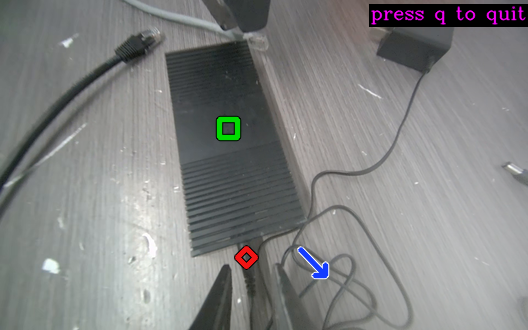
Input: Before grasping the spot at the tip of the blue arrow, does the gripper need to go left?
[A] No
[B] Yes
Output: A
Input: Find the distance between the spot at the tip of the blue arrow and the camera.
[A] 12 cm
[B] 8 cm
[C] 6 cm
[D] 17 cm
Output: A
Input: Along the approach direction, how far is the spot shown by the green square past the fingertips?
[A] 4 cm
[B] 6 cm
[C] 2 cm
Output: B
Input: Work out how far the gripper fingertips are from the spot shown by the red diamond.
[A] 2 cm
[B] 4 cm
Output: A
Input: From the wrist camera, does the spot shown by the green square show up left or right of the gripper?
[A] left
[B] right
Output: A
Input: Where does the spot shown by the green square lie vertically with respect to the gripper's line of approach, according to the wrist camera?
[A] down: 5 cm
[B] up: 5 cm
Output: B
